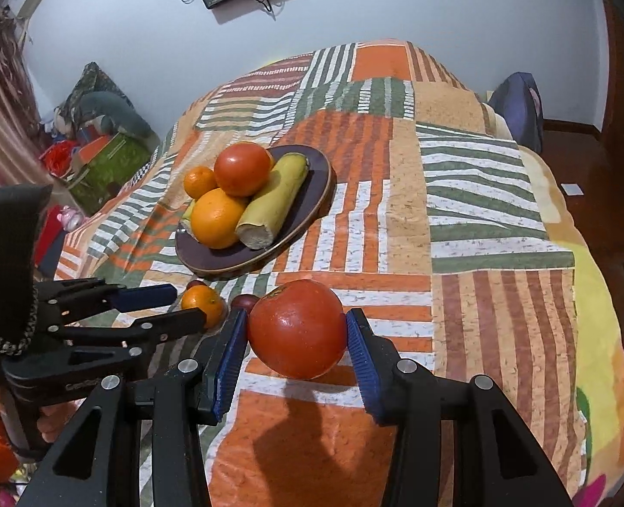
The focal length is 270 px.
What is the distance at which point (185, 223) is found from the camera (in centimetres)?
26.4

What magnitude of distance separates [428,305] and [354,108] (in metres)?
0.316

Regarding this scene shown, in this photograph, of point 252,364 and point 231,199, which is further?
point 231,199

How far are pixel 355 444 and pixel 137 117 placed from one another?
1.749 metres

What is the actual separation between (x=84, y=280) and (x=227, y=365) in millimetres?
176

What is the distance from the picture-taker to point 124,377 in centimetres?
9.6

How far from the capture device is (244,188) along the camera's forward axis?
22.0cm

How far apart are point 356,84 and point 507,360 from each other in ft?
1.452

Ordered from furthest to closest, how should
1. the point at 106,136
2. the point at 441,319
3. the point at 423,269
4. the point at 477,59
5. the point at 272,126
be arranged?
the point at 106,136 > the point at 477,59 > the point at 272,126 > the point at 423,269 > the point at 441,319

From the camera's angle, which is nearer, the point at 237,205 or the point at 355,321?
the point at 355,321

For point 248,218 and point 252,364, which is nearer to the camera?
point 252,364

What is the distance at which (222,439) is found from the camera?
0.132 meters

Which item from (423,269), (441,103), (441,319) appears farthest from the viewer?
(441,103)

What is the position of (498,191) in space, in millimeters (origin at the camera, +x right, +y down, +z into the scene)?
(174, -56, 198)

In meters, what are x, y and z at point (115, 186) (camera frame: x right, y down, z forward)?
(-0.907, -0.312, 0.971)

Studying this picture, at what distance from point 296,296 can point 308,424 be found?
80 mm

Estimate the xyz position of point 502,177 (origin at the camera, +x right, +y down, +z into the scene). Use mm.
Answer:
(192, -75, 211)

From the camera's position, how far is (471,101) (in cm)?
32.9

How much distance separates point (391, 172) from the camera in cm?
24.7

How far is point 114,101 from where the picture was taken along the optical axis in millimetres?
1041

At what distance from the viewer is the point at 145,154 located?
139.9cm

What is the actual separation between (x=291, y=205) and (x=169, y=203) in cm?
22.8

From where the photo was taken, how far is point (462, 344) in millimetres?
138
